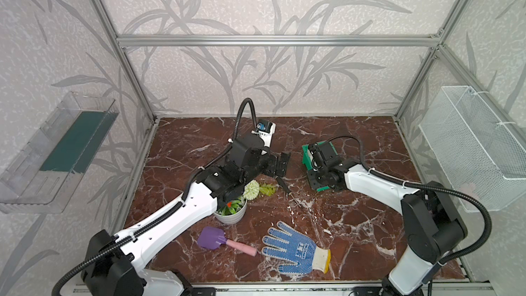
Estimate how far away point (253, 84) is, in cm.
114.9
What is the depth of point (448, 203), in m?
0.498
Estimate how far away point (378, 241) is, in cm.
86.8
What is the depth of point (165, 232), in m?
0.453
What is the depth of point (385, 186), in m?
0.559
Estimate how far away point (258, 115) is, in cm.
127.0
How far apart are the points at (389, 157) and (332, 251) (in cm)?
48.9
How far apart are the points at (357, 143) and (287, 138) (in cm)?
30.6
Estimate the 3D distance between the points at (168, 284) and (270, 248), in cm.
35.4
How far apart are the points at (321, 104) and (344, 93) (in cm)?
11.4
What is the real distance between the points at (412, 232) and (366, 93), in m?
0.823
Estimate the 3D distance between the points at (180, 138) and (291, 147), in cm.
49.7
